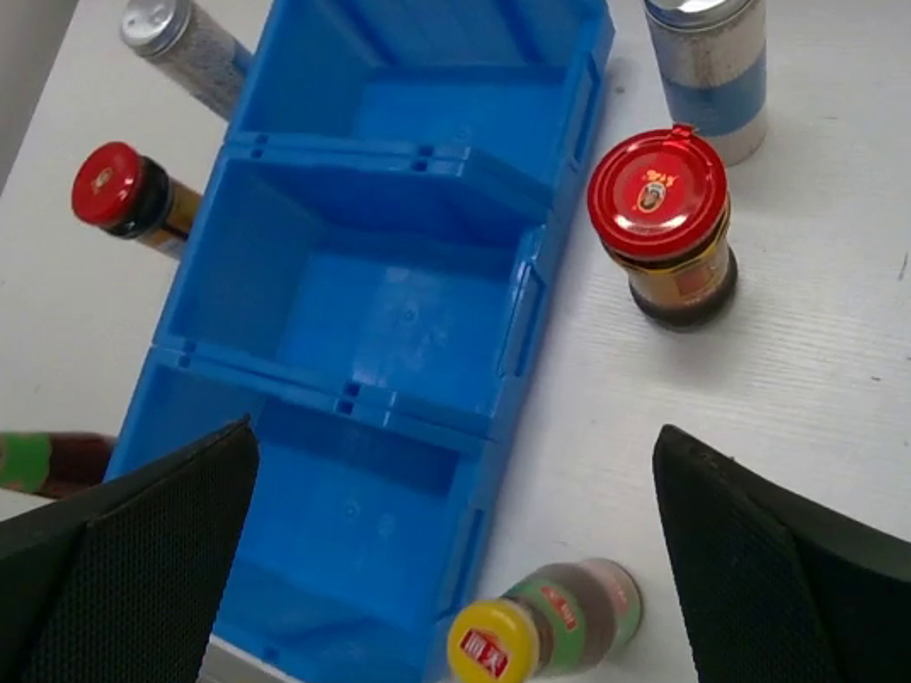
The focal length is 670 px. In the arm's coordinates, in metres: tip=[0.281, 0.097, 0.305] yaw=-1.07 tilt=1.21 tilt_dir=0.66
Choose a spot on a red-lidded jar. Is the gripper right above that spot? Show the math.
Red-lidded jar: pixel (658, 189)
Spot straight below the gripper: (658, 514)
Gap right in the image ≈ 0.030 m
Gap up in the image ≈ 0.141 m
Image right, in the arm's axes = (cos(yaw), sin(yaw)) = (cos(-1.07), sin(-1.07)) = (0.480, -0.877)
Image up, in the arm's axes = (-sin(yaw), cos(yaw)) = (0.877, 0.480)
Move = gap right · image right + gap up · image up = 0.030 · (0.480, -0.877) + 0.141 · (0.877, 0.480) = (0.138, 0.041) m
Goal = tip + move = (0.281, 0.097) + (0.138, 0.041) = (0.419, 0.138) m
Distance to move = √(0.138² + 0.041²) = 0.144 m
Lined up (within 0.02 m)? 0.144 ≥ 0.02, so no
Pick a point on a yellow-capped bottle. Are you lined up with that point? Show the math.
Yellow-capped bottle: pixel (567, 615)
Spot straight below the gripper: (658, 514)
Gap right in the image ≈ -0.018 m
Gap up in the image ≈ -0.049 m
Image right, in the arm's axes = (cos(yaw), sin(yaw)) = (cos(-1.07), sin(-1.07)) = (0.480, -0.877)
Image up, in the arm's axes = (-sin(yaw), cos(yaw)) = (0.877, 0.480)
Move = gap right · image right + gap up · image up = -0.018 · (0.480, -0.877) + (-0.049) · (0.877, 0.480) = (-0.052, -0.008) m
Goal = tip + move = (0.281, 0.097) + (-0.052, -0.008) = (0.229, 0.089) m
Distance to move = √((-0.052)² + (-0.008)²) = 0.053 m
Lined up (within 0.02 m)? 0.053 ≥ 0.02, so no
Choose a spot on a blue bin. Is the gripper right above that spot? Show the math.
Blue bin: pixel (358, 300)
Spot straight below the gripper: (658, 514)
Gap right in the image ≈ -0.223 m
Gap up in the image ≈ 0.170 m
Image right, in the arm's axes = (cos(yaw), sin(yaw)) = (cos(-1.07), sin(-1.07)) = (0.480, -0.877)
Image up, in the arm's axes = (-sin(yaw), cos(yaw)) = (0.877, 0.480)
Move = gap right · image right + gap up · image up = -0.223 · (0.480, -0.877) + 0.170 · (0.877, 0.480) = (0.042, 0.277) m
Goal = tip + move = (0.281, 0.097) + (0.042, 0.277) = (0.323, 0.374) m
Distance to move = √(0.042² + 0.277²) = 0.280 m
Lined up (within 0.02 m)? 0.280 ≥ 0.02, so no
